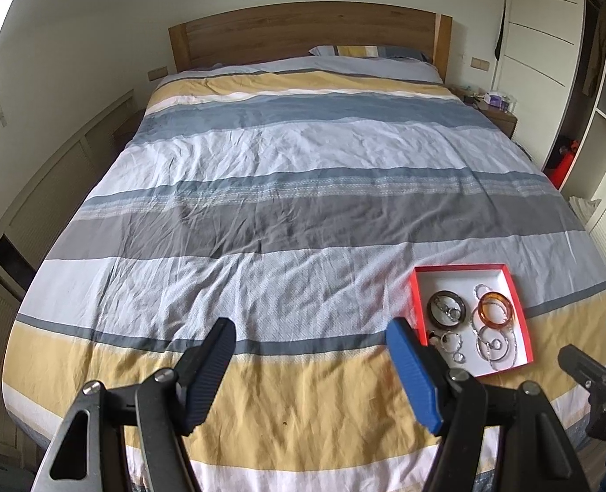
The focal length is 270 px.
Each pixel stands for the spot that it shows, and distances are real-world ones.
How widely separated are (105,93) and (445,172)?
6.739 feet

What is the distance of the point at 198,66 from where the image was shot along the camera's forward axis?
1.451 metres

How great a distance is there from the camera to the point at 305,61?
1.255m

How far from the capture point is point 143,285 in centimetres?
47.6

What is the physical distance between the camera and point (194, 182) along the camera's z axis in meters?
0.688

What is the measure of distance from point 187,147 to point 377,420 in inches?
37.00

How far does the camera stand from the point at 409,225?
546 mm

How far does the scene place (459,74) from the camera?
4.842 ft

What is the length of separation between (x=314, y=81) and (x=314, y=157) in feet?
2.413

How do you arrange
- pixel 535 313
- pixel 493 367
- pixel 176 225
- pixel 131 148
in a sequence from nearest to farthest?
pixel 493 367 < pixel 535 313 < pixel 176 225 < pixel 131 148

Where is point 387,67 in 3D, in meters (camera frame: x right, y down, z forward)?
(0.469, -1.018, 1.241)

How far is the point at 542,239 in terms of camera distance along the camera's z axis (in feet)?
1.580

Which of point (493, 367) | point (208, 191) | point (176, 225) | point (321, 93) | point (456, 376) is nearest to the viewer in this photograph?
point (456, 376)

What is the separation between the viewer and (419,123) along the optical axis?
0.874 m

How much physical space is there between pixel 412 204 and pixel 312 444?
1.718 feet

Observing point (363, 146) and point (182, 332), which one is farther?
point (363, 146)

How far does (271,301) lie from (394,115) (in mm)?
870

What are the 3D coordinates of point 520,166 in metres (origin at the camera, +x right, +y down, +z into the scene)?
(0.753, -0.283, 0.685)

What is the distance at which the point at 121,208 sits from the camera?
2.111ft

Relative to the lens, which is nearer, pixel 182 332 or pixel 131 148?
pixel 182 332

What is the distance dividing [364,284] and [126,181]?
0.801 m

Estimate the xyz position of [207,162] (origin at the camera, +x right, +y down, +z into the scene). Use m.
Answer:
(-0.292, -0.255, 0.761)

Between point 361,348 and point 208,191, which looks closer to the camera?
point 361,348
